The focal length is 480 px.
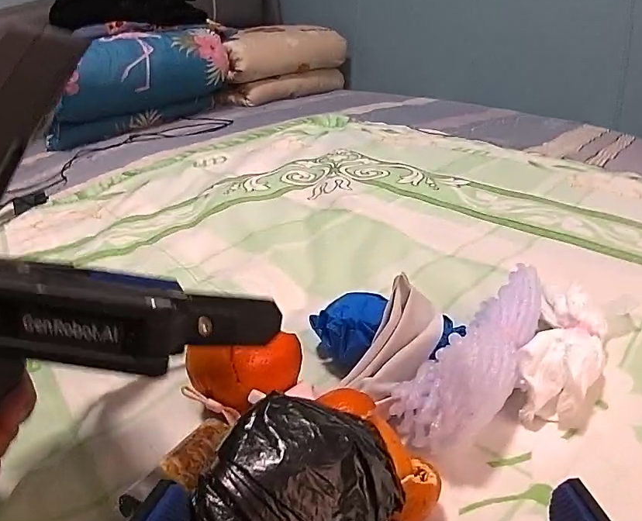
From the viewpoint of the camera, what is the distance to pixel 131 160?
1059 millimetres

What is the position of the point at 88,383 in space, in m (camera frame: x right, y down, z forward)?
(-0.147, 0.070, 0.266)

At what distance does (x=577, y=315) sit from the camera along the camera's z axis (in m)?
0.248

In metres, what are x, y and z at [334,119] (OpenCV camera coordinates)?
(0.024, -0.306, 1.003)

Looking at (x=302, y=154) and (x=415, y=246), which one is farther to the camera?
(x=302, y=154)

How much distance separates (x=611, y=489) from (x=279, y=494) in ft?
0.487

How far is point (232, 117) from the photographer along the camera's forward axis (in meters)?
1.515

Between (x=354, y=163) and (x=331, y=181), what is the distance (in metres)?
0.091

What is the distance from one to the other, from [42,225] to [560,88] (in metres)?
1.614

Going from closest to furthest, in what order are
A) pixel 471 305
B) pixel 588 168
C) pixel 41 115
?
pixel 41 115 → pixel 471 305 → pixel 588 168

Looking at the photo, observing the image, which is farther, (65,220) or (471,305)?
(65,220)

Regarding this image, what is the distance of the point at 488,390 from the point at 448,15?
1886mm

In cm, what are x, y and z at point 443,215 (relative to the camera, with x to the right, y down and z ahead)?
(12.5, -4.8, 48.3)

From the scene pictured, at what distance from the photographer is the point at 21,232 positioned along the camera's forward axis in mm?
548

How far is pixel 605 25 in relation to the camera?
49.79 inches

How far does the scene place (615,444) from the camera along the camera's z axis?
183mm

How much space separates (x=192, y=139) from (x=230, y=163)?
1.862 ft

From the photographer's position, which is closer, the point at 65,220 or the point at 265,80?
the point at 65,220

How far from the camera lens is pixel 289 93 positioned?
6.085ft

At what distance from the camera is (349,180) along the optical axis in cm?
60.8

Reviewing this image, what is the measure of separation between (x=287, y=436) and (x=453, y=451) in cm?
11.1

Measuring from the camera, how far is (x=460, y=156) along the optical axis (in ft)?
2.313

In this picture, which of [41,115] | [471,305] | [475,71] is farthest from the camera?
[475,71]
